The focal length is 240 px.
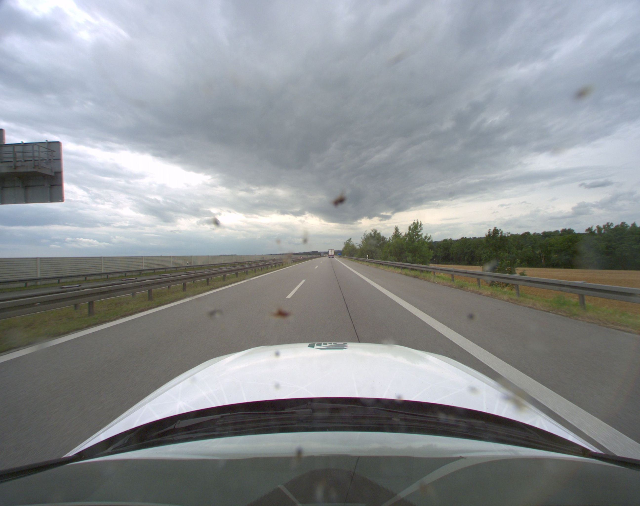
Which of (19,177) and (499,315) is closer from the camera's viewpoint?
(499,315)

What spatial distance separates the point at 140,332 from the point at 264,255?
72943mm

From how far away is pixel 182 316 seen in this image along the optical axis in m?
5.93

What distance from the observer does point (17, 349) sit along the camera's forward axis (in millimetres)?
3994

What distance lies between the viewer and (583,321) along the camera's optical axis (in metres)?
5.00

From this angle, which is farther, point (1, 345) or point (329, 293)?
point (329, 293)

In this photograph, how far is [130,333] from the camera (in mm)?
4706

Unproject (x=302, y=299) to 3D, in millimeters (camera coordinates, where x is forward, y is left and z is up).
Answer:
(8157, 743, -1591)

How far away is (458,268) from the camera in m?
10.9

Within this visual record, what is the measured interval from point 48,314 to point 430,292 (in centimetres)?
1151

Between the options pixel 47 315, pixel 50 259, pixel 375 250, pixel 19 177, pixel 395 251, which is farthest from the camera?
pixel 375 250

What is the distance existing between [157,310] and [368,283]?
8708 mm

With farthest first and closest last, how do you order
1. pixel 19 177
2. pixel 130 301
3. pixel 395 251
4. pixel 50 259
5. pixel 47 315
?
pixel 395 251 > pixel 50 259 > pixel 19 177 > pixel 130 301 > pixel 47 315

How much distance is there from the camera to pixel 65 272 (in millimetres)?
20238

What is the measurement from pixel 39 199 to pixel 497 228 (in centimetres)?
3082

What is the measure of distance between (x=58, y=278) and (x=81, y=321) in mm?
19925

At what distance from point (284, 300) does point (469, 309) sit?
17.7 feet

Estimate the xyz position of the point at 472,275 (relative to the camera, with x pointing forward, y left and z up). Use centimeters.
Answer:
(990, -614, -98)

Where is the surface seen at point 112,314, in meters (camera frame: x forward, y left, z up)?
(6.19, 5.48, -1.61)

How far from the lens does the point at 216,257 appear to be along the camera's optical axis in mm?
46272

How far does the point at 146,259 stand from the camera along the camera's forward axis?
2900 centimetres

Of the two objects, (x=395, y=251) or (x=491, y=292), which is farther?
(x=395, y=251)

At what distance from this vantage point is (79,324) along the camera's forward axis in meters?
5.27
